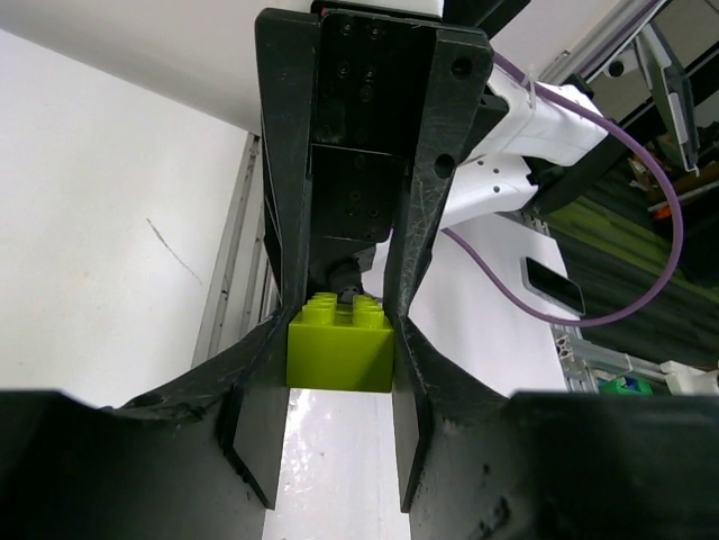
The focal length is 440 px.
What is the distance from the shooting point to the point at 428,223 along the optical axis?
0.533ft

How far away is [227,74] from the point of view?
24.97 inches

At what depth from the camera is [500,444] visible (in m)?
0.043

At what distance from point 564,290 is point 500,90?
0.613 meters

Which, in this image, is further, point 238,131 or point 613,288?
point 613,288

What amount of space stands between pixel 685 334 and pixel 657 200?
1682mm

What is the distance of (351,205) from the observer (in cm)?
20.7

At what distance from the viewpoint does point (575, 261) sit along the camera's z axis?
2930 millimetres

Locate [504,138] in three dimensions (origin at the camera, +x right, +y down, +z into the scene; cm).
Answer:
(11.9, -11.0, 35.9)

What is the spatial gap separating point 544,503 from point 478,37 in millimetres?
158

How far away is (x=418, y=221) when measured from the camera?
6.37 inches

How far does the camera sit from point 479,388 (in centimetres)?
8.4

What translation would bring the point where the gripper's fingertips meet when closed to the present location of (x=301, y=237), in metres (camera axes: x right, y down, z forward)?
(-0.015, -0.030, 0.009)

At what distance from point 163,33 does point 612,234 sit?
144.58 inches

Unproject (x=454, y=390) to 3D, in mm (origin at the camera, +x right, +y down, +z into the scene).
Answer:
(18, 22, 82)

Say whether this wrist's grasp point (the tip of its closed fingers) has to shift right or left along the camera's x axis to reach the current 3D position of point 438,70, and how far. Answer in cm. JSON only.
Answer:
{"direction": "right", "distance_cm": 3.3}

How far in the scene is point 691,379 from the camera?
0.836 meters

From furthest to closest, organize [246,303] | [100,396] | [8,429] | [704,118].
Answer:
[704,118] > [246,303] > [100,396] > [8,429]

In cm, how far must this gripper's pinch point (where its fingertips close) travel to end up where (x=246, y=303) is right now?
39.0

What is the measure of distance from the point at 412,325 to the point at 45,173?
50.3cm

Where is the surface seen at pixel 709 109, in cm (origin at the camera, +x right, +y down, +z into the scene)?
(270.5, -127.0, 337.5)

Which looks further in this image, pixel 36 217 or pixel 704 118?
pixel 704 118

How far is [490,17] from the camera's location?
9.26 inches

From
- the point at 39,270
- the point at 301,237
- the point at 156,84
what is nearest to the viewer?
the point at 301,237

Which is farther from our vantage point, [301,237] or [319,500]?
[319,500]

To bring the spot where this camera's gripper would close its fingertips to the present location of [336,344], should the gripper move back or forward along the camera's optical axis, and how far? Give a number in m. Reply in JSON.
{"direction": "back", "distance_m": 0.019}

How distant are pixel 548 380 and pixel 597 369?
140 mm
